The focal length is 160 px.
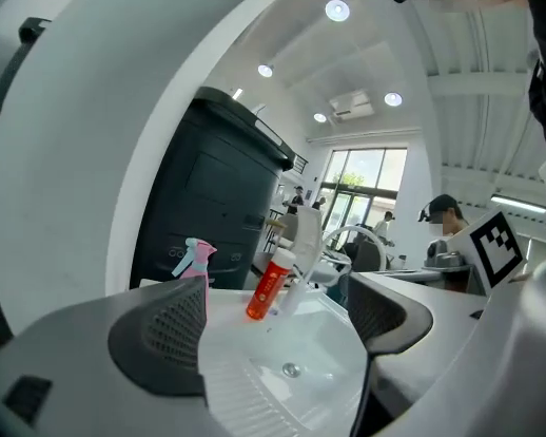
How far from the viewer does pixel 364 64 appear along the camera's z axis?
2826 mm

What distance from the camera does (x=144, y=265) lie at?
0.40m

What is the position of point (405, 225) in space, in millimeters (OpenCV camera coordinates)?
(3678, 261, 3689)

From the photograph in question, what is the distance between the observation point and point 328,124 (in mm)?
6314

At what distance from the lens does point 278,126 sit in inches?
226.42

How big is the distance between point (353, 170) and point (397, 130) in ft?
7.44

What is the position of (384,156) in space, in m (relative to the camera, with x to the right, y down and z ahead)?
(4.055, -2.183, 4.808)

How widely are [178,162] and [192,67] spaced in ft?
0.95

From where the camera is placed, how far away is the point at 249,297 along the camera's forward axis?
0.48 metres

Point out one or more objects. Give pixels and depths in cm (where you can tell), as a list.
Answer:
- basin [256, 421]
- red bottle [271, 288]: 41.0 cm
- spray bottle [195, 255]: 29.5 cm

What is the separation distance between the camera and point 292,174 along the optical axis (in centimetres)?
682.6

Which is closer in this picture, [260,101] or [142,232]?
[142,232]

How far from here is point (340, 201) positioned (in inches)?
236.78

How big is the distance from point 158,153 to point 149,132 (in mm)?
138

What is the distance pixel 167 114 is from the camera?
0.558 ft

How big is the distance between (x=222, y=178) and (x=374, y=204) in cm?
580.4

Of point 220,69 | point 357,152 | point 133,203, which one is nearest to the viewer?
point 133,203

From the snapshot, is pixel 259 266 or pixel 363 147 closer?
pixel 259 266
